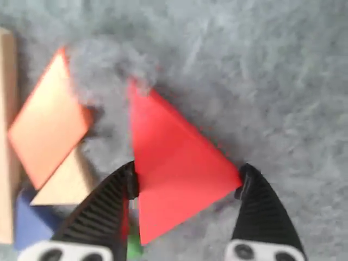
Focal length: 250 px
viewer distance to the spot at x=170, y=198: 11.7 cm
dist the orange parallelogram seen at x=47, y=128 to the red triangle seen at x=174, y=179: 5.9 cm
distance camera to the orange parallelogram seen at x=47, y=128: 10.5 cm
nearer to lens (the spot at x=300, y=181 / the spot at x=37, y=60): The spot at x=37, y=60
the spot at x=289, y=58 to the spot at x=170, y=198 straight line: 7.8 cm
